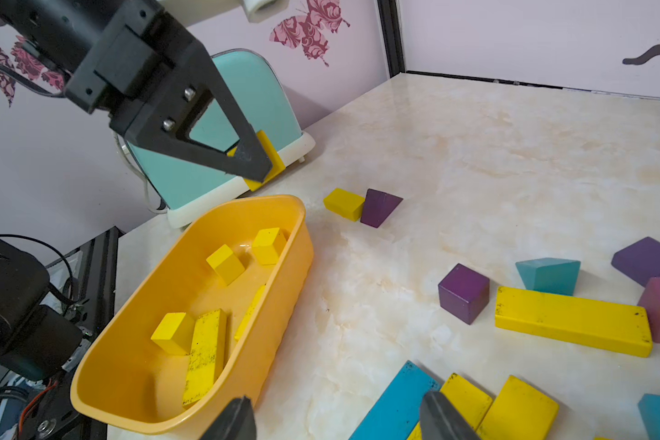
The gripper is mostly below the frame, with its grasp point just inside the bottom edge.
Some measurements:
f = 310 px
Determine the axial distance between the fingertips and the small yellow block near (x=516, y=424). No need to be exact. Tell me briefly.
2 in or so.
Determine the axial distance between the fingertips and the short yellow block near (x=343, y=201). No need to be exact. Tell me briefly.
13 in or so.
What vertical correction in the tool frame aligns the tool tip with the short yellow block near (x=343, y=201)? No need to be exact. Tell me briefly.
Go 2 in down.
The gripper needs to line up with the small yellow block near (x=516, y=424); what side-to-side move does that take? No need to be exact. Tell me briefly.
About 4 in to the right, I think.
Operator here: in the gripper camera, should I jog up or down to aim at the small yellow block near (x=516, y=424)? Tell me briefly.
Down, as the camera sees it.
